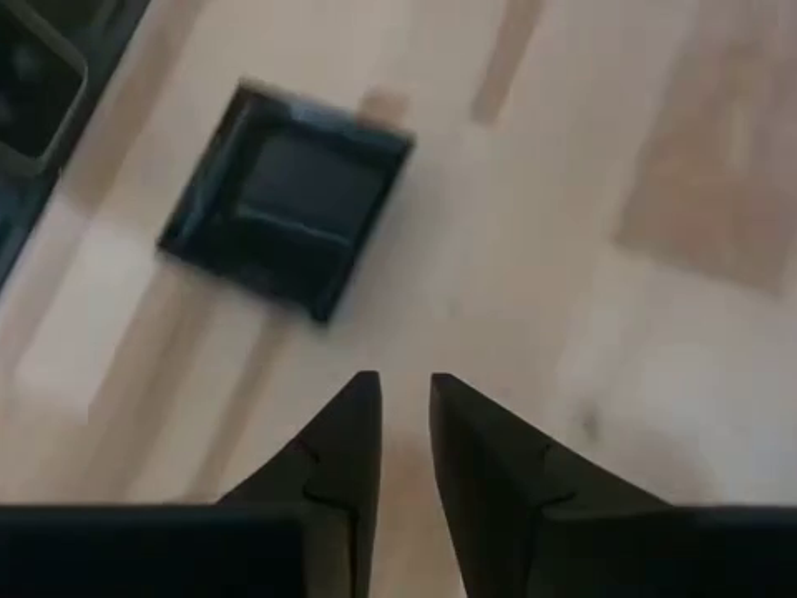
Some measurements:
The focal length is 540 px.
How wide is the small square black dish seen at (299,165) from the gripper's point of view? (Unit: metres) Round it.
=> 0.06 m
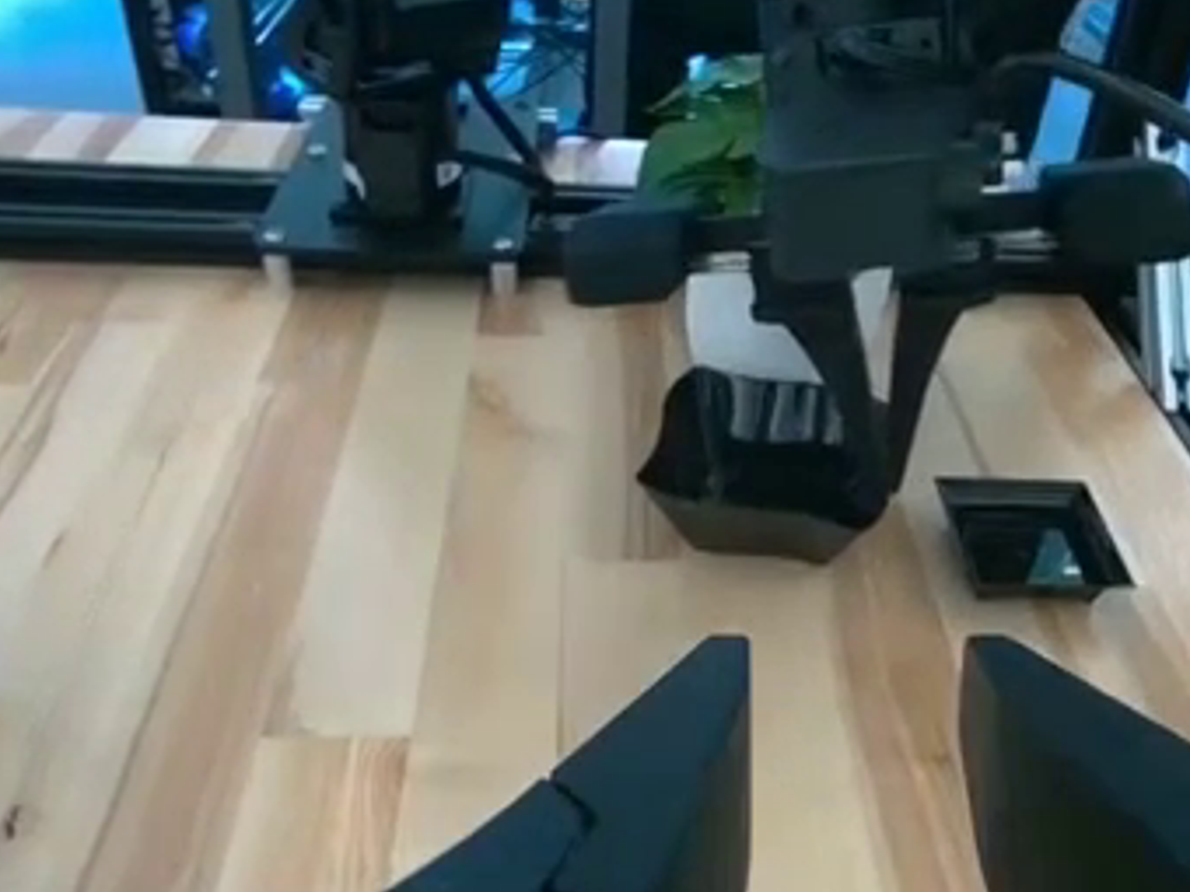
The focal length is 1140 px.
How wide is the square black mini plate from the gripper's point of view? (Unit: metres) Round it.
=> 0.06 m
